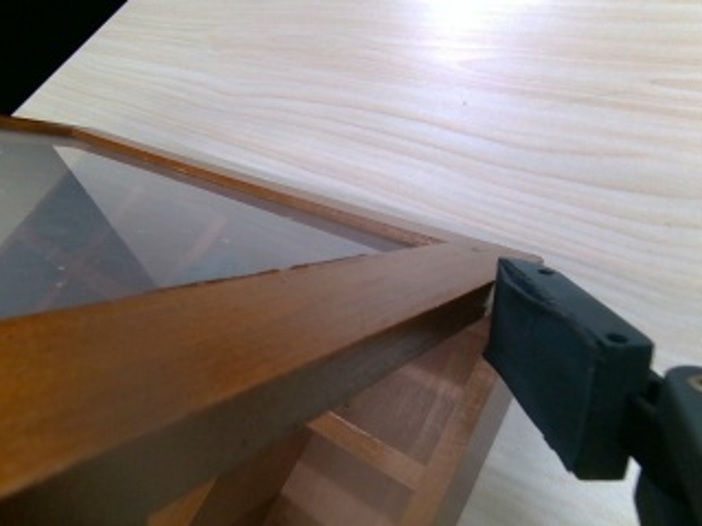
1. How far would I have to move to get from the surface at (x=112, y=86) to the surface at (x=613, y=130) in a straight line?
Just about 39.9 cm.
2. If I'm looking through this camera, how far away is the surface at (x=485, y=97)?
The camera is 27.2 cm from the surface at (x=485, y=97).
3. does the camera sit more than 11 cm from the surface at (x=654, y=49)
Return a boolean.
True
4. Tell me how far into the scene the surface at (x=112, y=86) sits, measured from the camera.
Around 41.7 cm.
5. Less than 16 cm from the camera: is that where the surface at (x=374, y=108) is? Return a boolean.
False
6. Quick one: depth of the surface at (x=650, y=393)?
Maybe 8.0 cm.
